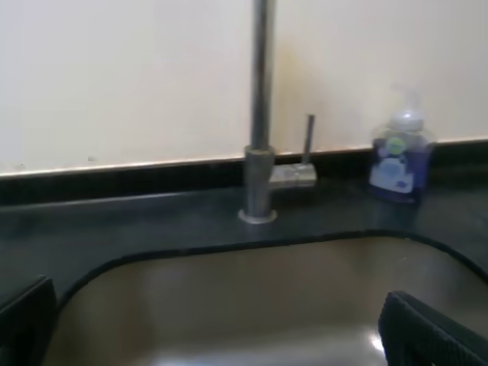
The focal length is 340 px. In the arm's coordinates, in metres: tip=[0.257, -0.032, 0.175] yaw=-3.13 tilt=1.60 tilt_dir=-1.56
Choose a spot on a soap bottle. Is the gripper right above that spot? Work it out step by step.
Soap bottle: at (402, 144)
Going straight down, the gripper lands: below the picture
Offset right in the picture ≈ 0.227 m
Offset up in the picture ≈ 0.343 m
Picture right, in the arm's axes = (cos(yaw), sin(yaw)) = (cos(-3.13), sin(-3.13)) = (-1.000, -0.012)
Picture up, in the arm's axes = (-sin(yaw), cos(yaw)) = (0.012, -1.000)
Move = offset right × picture right + offset up × picture up = 0.227 × (-1.000, -0.012) + 0.343 × (0.012, -1.000) = (-0.223, -0.346) m
New position = tip + move = (0.257, -0.032) + (-0.223, -0.346) = (0.034, -0.378) m
Length of the move = √((-0.223)² + (-0.346)²) = 0.412 m
Lined up (within 0.02 m)? 0.412 ≥ 0.02, so no
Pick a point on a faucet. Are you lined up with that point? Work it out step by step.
Faucet: at (268, 176)
Going straight down, the gripper lands: below the picture
Offset right in the picture ≈ 0.047 m
Offset up in the picture ≈ 0.289 m
Picture right, in the arm's axes = (cos(yaw), sin(yaw)) = (cos(-3.13), sin(-3.13)) = (-1.000, -0.012)
Picture up, in the arm's axes = (-sin(yaw), cos(yaw)) = (0.012, -1.000)
Move = offset right × picture right + offset up × picture up = 0.047 × (-1.000, -0.012) + 0.289 × (0.012, -1.000) = (-0.044, -0.290) m
New position = tip + move = (0.257, -0.032) + (-0.044, -0.290) = (0.213, -0.322) m
Length of the move = √((-0.044)² + (-0.290)²) = 0.293 m
Lined up (within 0.02 m)? 0.293 ≥ 0.02, so no
